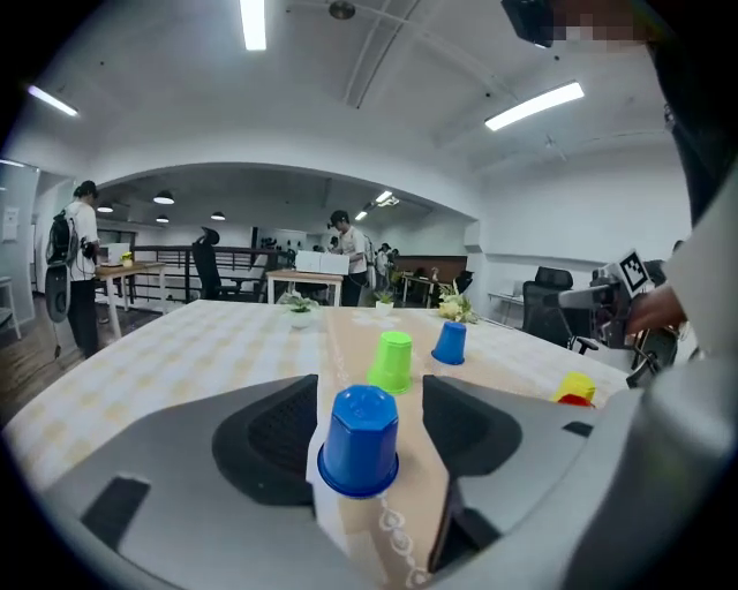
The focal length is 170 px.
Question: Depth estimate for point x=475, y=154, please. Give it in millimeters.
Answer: 2498mm

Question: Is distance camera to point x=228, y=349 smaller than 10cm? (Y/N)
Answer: N

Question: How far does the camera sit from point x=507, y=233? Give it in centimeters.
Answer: 258.9cm

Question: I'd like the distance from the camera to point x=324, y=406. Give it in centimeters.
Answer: 19.2cm

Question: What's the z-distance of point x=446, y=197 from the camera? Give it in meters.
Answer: 2.710m

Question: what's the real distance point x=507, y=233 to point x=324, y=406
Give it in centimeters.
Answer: 369.0cm

